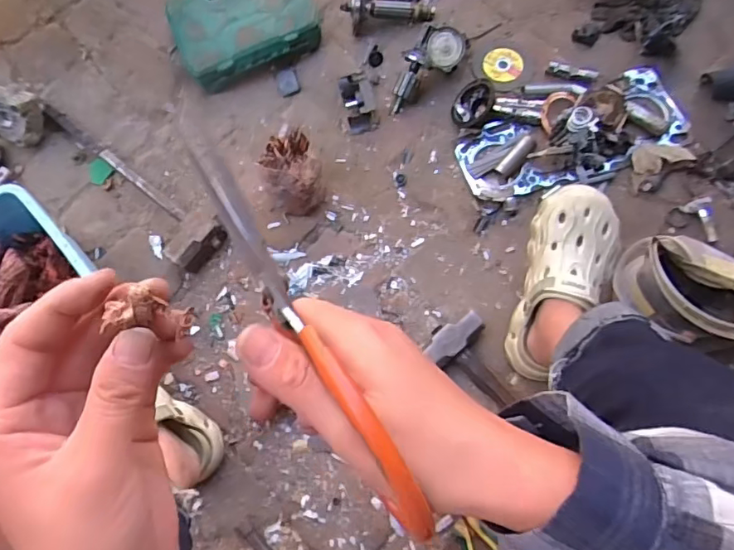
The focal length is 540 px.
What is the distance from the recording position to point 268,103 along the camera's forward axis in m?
0.881

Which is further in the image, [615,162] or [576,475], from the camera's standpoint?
[615,162]

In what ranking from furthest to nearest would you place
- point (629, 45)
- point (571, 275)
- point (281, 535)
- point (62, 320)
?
1. point (629, 45)
2. point (281, 535)
3. point (571, 275)
4. point (62, 320)

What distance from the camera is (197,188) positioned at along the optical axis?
0.896 m

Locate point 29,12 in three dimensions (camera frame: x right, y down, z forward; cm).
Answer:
(-62.8, -48.8, 97.0)

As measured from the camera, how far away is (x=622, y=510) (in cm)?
20.7

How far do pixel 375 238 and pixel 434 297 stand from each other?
127 mm

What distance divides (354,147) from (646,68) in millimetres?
447

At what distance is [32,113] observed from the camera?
2.746 feet

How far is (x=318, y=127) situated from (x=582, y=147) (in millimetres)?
395

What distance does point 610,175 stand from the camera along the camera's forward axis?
78.2cm

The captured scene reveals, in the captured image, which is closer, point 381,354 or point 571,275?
point 381,354

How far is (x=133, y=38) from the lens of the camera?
0.936 meters

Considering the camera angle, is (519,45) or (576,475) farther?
(519,45)

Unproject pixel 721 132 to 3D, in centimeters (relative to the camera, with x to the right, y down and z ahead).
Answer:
(48.9, -19.7, 76.4)

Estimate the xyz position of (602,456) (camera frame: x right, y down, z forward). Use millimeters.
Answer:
(95, 73, 221)

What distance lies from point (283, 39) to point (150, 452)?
76.5 centimetres

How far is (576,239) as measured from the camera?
2.165 feet

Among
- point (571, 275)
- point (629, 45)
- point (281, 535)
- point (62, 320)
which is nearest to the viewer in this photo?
point (62, 320)

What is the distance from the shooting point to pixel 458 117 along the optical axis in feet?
2.714

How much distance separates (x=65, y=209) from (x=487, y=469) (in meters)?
0.871

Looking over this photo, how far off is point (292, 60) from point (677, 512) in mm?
858

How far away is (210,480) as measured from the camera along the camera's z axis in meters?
0.749
